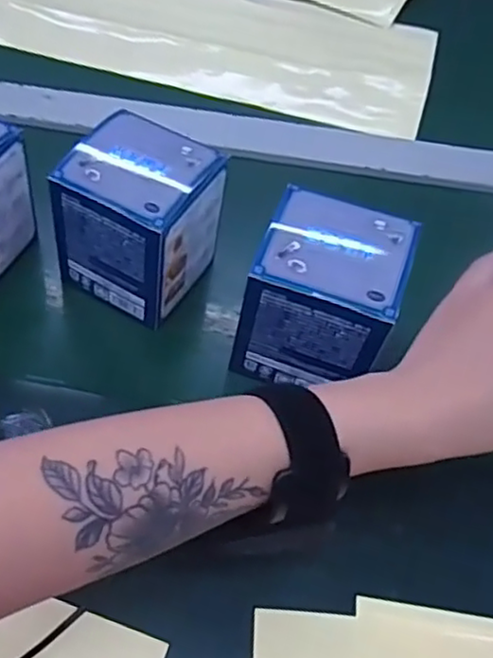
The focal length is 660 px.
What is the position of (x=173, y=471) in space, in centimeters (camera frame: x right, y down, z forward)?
(-2.7, 5.3, 23.4)

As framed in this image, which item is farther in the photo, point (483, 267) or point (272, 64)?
point (272, 64)

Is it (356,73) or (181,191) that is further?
(356,73)

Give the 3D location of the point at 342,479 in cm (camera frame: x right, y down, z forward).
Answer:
(3.7, 6.2, 27.0)

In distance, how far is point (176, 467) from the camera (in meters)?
0.235

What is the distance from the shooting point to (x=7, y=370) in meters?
0.508

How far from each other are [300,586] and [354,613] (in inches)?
1.21

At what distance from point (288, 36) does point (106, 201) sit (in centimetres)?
35.4

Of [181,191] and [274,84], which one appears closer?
[181,191]

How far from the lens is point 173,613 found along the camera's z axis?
0.324 metres

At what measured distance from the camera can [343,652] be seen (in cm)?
33.2

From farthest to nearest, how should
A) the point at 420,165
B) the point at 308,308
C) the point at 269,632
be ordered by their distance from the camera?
the point at 420,165 > the point at 308,308 > the point at 269,632

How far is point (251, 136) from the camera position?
0.572 m

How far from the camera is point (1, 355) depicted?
1.652ft

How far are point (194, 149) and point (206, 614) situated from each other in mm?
273

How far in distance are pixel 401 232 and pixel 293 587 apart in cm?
20.7

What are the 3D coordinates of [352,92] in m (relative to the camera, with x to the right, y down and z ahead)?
(0.088, -0.205, 0.623)

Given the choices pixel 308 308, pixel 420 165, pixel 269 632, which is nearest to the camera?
pixel 269 632

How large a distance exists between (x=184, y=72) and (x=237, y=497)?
0.464m

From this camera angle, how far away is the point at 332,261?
37.1 cm

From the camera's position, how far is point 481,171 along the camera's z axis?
594mm

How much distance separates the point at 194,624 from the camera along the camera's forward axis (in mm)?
324

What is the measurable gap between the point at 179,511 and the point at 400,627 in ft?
0.561
